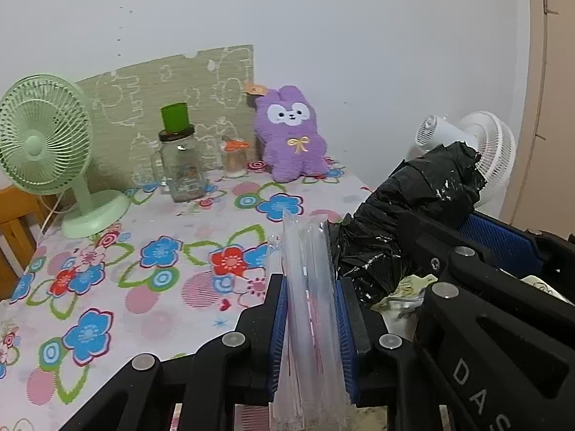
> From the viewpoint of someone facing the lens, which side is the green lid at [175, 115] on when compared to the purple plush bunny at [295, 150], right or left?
right
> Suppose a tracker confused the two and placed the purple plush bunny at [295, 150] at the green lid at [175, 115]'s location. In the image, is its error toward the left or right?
left
